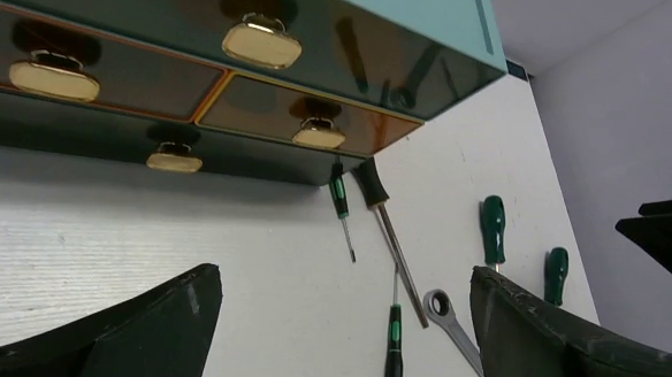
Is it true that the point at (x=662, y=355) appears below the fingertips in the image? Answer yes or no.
Yes.
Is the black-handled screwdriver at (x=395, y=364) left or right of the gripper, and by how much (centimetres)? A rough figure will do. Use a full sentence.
Seen from the wrist camera, the black-handled screwdriver at (x=395, y=364) is offset from the fingertips by 4 cm to the right.
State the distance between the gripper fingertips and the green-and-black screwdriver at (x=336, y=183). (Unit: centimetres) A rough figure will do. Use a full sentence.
Measured from the fingertips, the green-and-black screwdriver at (x=336, y=183) is 34 cm away.
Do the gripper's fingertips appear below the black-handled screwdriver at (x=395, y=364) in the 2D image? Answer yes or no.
No.
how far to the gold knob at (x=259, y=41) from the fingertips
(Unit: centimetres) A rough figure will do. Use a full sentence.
The separation between the fingertips and the gold knob at (x=259, y=41) measures 14 cm.
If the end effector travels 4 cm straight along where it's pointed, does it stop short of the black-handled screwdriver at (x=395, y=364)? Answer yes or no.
yes
